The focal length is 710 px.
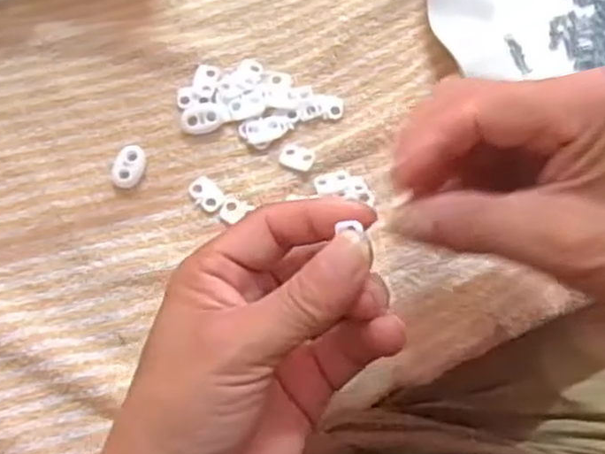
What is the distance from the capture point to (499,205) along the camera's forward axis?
0.26 meters

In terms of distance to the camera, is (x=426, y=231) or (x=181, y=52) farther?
(x=181, y=52)

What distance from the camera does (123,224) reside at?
0.35 meters

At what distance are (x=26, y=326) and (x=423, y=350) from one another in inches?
7.55

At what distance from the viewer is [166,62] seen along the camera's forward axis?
372 mm

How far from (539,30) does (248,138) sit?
0.568 ft

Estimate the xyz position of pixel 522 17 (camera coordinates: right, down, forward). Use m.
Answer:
(0.122, -0.117, 0.395)

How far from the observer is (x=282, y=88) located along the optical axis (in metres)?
0.38

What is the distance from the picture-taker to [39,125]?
14.23 inches

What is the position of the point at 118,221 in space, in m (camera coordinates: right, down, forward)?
(-0.094, -0.003, 0.356)

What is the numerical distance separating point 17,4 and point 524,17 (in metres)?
0.28

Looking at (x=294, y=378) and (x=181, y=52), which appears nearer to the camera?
(x=294, y=378)

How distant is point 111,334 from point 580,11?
30.6cm

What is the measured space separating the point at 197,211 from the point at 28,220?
0.281 feet

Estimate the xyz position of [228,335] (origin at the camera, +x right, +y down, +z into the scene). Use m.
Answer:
(-0.026, 0.037, 0.251)

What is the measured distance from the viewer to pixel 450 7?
1.254 feet

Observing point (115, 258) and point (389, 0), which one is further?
point (389, 0)

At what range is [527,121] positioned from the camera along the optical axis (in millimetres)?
250

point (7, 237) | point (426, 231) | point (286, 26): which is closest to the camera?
point (426, 231)

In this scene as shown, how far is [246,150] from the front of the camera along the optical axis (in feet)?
1.22

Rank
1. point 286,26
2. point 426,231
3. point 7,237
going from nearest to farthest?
point 426,231, point 7,237, point 286,26

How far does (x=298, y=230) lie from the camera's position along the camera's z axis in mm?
276

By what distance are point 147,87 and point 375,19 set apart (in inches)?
5.20
